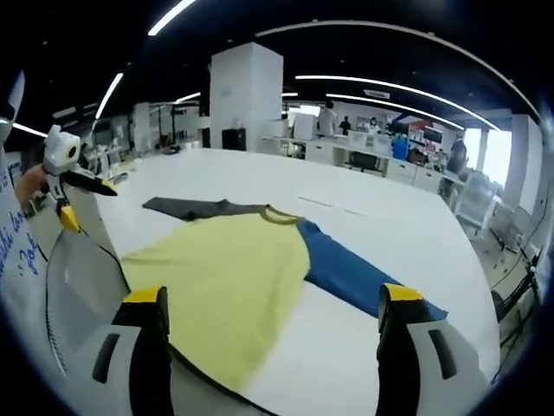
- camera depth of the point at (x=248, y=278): 317 millimeters.
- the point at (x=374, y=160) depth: 2911 millimeters.
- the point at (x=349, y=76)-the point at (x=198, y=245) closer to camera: The point at (x=198, y=245).
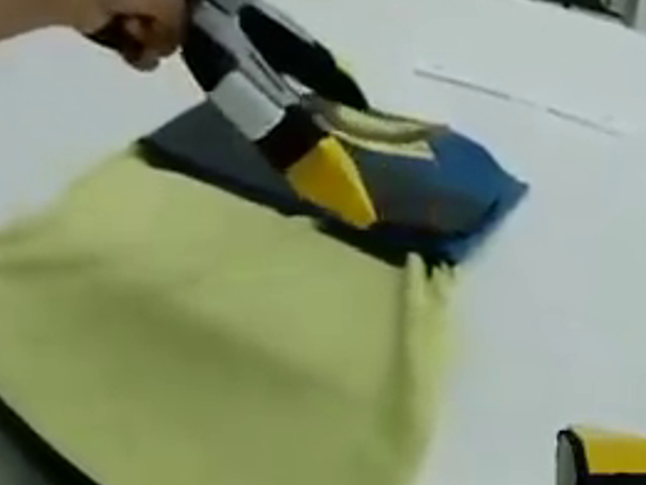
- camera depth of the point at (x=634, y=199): 438 millimeters.
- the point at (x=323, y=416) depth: 269 millimeters.
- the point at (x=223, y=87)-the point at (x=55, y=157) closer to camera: The point at (x=223, y=87).
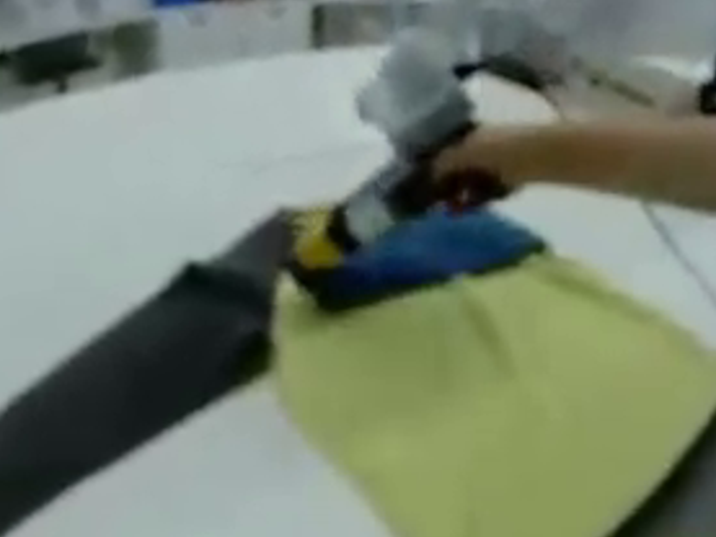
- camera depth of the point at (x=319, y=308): 458 millimeters.
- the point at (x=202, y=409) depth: 363 millimeters.
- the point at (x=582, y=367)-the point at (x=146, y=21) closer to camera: The point at (x=582, y=367).
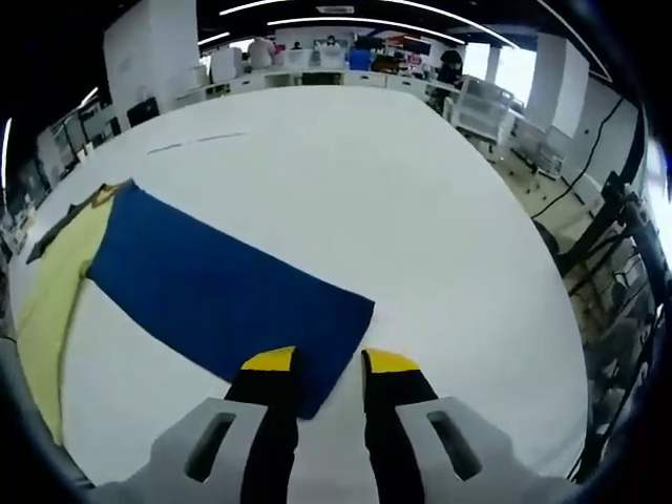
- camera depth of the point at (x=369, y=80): 1610 millimeters.
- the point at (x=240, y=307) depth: 134 millimeters.
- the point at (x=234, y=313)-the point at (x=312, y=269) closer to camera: The point at (x=234, y=313).
